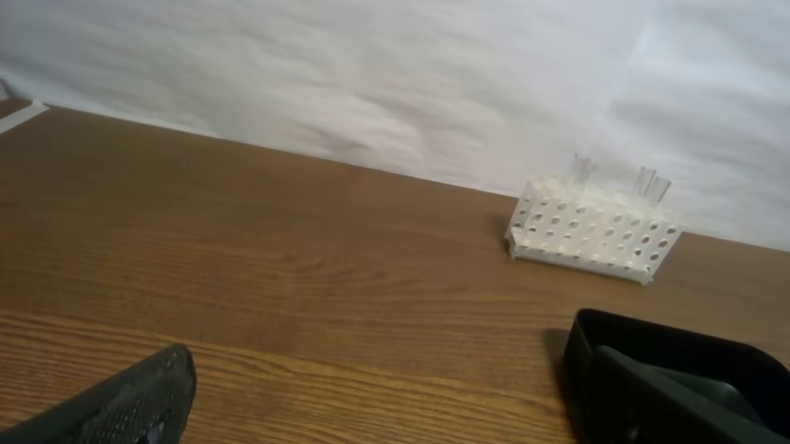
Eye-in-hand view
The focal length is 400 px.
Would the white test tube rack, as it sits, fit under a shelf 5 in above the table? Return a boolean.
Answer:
True
